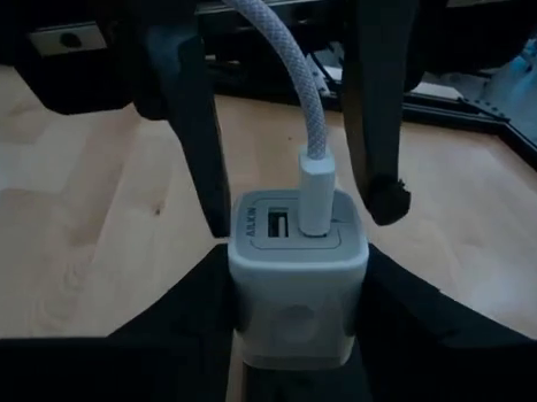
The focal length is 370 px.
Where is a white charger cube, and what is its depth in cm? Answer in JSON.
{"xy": [299, 271], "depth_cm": 8.3}
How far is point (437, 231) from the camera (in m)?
0.355
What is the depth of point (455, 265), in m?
0.323
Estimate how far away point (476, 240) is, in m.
0.355
